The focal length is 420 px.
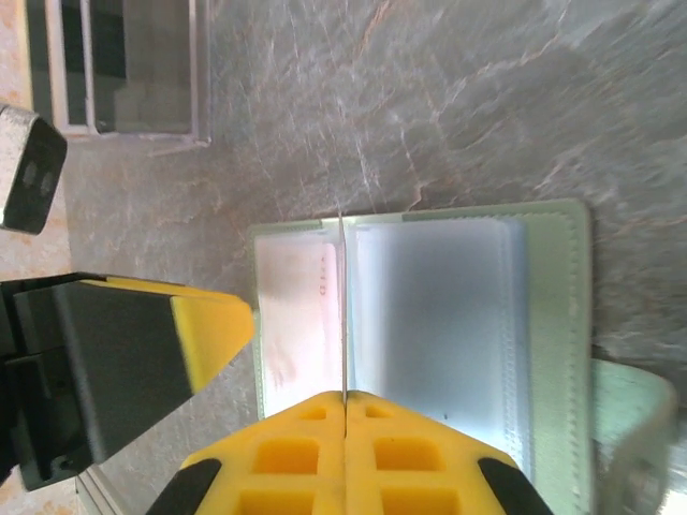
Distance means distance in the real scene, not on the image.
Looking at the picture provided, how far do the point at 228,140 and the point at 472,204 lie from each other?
15.3cm

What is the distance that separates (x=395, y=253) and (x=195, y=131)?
0.160 metres

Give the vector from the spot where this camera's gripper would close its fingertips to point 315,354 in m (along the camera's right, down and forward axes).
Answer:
(-0.014, 0.008, 0.087)

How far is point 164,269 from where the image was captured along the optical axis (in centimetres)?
30.9

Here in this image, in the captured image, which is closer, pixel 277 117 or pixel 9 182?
pixel 9 182

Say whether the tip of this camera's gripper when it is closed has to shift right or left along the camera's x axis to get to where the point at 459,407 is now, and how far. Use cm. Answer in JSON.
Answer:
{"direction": "right", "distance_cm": 3.5}

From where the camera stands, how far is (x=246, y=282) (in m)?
0.228

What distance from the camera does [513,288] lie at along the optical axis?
0.383 ft

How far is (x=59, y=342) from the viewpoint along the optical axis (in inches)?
5.24

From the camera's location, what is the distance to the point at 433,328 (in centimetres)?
13.6

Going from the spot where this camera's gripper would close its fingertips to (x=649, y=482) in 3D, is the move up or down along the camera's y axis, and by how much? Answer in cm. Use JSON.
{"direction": "down", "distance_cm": 2.0}

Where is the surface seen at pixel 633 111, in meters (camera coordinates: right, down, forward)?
(0.068, -0.034, 0.099)

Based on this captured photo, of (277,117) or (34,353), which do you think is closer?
(34,353)

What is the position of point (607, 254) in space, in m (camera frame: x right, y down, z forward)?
(0.065, 0.000, 0.105)

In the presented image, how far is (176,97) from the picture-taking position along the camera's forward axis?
0.784 ft

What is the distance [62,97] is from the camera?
255 millimetres

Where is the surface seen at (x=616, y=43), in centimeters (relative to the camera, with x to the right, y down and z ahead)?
(6.5, -5.1, 10.0)

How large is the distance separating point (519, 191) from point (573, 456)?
0.238ft

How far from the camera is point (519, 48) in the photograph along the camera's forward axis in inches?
4.59

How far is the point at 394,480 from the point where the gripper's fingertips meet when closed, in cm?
3.6

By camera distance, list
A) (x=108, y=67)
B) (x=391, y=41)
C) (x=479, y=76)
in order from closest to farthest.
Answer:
(x=479, y=76)
(x=391, y=41)
(x=108, y=67)

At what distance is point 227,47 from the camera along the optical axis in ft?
0.740

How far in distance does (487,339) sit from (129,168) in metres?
0.331

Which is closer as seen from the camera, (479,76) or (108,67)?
(479,76)

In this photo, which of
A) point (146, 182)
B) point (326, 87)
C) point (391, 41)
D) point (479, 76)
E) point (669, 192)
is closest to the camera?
point (669, 192)

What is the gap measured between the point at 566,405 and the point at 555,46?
95 millimetres
